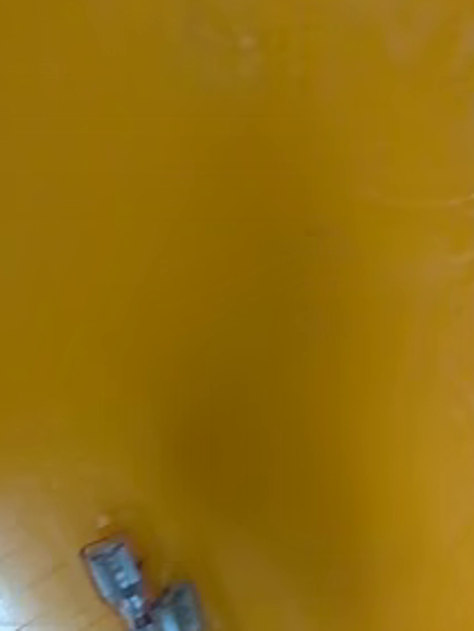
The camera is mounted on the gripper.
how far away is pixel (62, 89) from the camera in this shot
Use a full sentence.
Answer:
Pixel (62, 89) has a depth from the camera of 109 mm.
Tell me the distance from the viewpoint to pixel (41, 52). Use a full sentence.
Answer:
The distance from the camera to pixel (41, 52) is 108 mm.
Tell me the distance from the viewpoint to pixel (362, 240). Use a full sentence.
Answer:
Pixel (362, 240) has a depth from the camera of 111 mm.
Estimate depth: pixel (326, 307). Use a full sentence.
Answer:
Measured from the camera, pixel (326, 307) is 114 mm away.
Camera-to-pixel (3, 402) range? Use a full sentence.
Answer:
Along the camera's viewing axis, pixel (3, 402) is 121 mm out.
